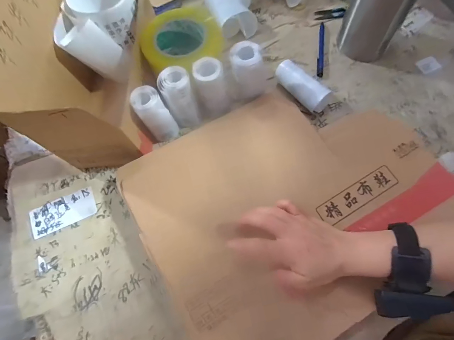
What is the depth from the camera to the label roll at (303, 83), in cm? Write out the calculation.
Edges: (277, 66), (326, 106)
Physical size parallel to the image plane ≈ 10.8 cm
Size in the image = √((326 - 277)² + (106 - 66)²) = 63 px
Focal length ≈ 260 px
Distance = focal length × physical size / size in the image = 260 × 10.8 / 63 = 44.6 cm
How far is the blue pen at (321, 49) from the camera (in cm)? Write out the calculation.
Edges: (322, 22), (320, 78)
Physical size parallel to the image plane ≈ 10.7 cm
Size in the image = √((322 - 320)² + (78 - 22)²) = 56 px
Distance = focal length × physical size / size in the image = 260 × 10.7 / 56 = 49.7 cm
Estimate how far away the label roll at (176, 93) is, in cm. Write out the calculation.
Edges: (170, 66), (190, 128)
Physical size parallel to the image plane ≈ 10.1 cm
Size in the image = √((190 - 170)² + (128 - 66)²) = 65 px
Distance = focal length × physical size / size in the image = 260 × 10.1 / 65 = 40.4 cm
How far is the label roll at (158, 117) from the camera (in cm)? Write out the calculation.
Edges: (137, 87), (170, 141)
Physical size parallel to the image plane ≈ 9.7 cm
Size in the image = √((170 - 137)² + (141 - 87)²) = 63 px
Distance = focal length × physical size / size in the image = 260 × 9.7 / 63 = 40.0 cm
